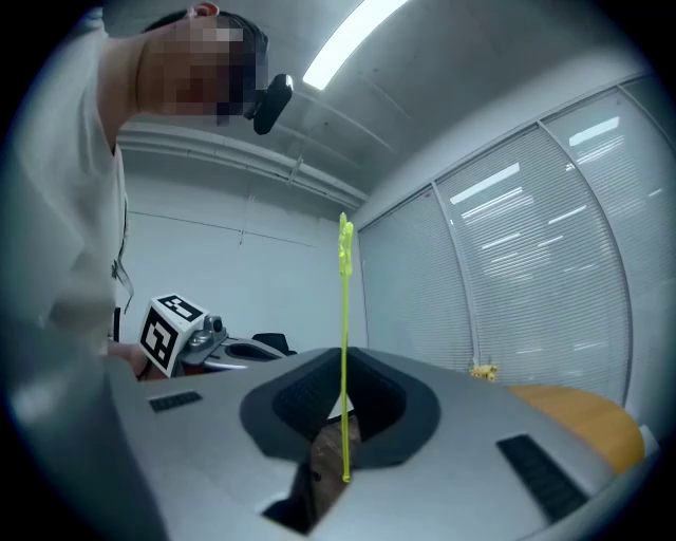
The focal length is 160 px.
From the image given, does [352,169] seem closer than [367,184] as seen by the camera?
No

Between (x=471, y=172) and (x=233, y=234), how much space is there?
2225 millimetres

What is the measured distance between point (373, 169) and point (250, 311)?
7.301ft

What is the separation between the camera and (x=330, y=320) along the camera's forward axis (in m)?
1.75

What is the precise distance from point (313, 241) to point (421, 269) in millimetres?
1285

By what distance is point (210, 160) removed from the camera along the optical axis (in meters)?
1.15

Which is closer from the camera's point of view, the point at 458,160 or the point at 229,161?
the point at 458,160

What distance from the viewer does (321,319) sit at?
1708mm

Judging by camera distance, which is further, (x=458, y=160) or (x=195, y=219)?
(x=195, y=219)

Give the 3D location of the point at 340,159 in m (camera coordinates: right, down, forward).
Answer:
(0.009, -1.631, 2.091)

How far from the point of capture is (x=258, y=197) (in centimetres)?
168.6

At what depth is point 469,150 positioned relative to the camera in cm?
91.9

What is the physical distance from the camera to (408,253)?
1.41m

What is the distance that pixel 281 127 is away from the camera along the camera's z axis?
1426 millimetres

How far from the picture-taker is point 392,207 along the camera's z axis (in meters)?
1.58

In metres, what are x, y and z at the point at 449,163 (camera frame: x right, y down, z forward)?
(0.960, -0.929, 1.085)

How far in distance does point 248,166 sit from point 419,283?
198.8 cm
